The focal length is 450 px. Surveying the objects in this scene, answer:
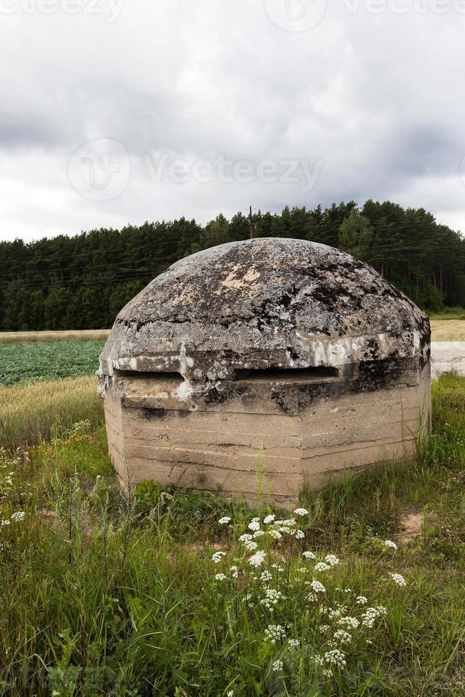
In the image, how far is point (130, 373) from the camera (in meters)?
4.04

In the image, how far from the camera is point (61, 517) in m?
2.09

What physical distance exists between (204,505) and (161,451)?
57 centimetres

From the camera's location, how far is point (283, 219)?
41562 mm

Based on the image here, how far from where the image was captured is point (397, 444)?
3820 mm

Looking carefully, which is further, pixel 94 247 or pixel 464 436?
pixel 94 247

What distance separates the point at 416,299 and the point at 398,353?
4202 cm

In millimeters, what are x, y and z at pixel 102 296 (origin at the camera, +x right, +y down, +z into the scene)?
(-13775, -5518, 47188)

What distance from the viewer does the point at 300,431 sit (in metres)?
3.37

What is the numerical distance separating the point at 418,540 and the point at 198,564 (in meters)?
1.53

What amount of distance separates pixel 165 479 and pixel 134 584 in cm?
174

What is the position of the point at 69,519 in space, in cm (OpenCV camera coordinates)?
(-76, 79, 207)

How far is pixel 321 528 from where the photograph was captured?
3.20m

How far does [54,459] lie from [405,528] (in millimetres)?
3542

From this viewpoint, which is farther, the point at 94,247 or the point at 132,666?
the point at 94,247

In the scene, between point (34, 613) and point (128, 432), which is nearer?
point (34, 613)

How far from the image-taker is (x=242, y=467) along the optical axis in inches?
139

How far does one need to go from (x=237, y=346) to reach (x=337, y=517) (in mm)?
1466

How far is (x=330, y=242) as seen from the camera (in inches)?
1650

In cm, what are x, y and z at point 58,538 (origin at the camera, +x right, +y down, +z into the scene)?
(-83, 91, 213)

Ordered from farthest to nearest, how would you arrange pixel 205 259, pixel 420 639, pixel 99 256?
pixel 99 256, pixel 205 259, pixel 420 639

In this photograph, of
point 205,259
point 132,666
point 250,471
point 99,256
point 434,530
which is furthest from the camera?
point 99,256

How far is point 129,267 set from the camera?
4956 cm
